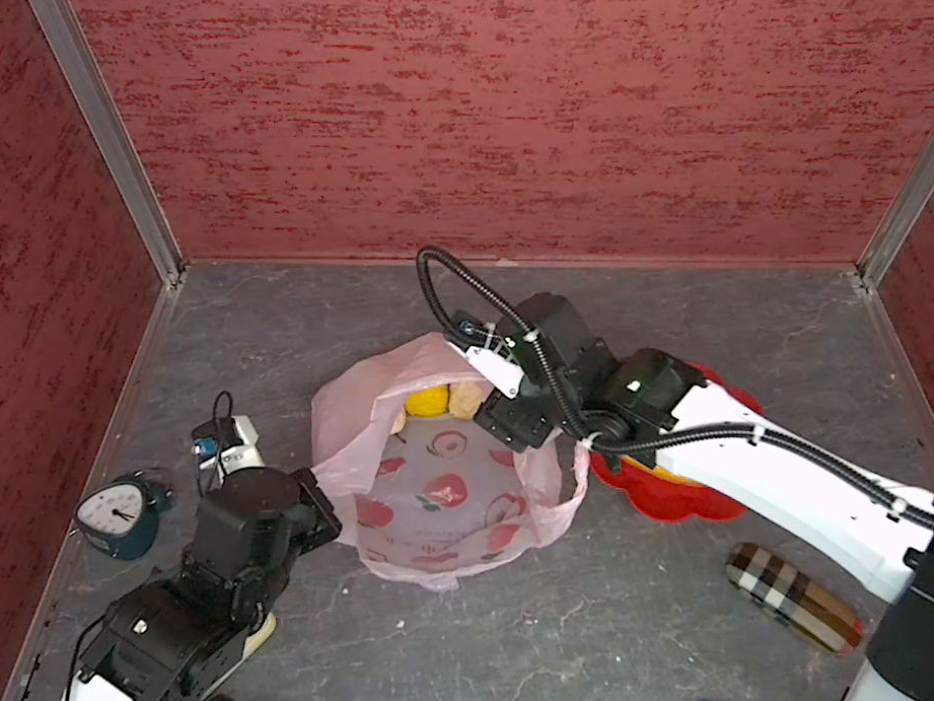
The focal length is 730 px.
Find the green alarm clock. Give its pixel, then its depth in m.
(120, 514), 0.903 m
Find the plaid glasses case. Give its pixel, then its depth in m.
(799, 602), 0.845 m
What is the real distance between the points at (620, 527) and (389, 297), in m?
0.520
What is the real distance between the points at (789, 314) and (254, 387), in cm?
84.5
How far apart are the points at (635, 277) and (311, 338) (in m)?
0.538
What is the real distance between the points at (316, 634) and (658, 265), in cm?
79.0
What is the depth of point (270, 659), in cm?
83.7
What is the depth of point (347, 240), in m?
1.243
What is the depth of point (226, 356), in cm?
111.8
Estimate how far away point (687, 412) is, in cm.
54.0
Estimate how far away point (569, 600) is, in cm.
88.5
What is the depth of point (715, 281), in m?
1.227
